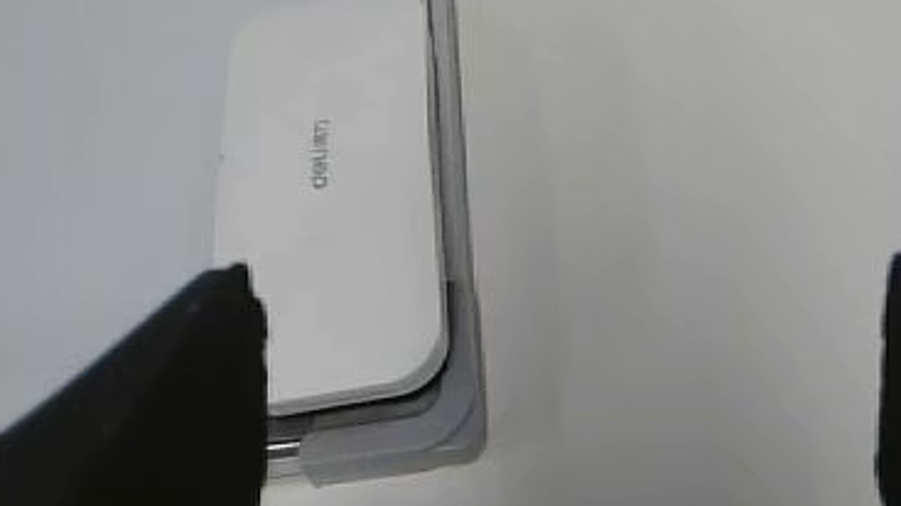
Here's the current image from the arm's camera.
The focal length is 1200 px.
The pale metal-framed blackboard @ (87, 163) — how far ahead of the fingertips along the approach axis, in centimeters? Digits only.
24.1

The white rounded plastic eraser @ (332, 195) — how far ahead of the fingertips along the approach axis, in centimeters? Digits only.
19.3

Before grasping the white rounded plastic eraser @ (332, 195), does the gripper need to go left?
Yes

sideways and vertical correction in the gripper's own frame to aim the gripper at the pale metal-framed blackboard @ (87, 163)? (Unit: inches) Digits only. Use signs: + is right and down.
[-5.8, 4.1]

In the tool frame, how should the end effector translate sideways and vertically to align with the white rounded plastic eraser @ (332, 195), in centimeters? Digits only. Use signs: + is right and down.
[-6.2, 9.1]

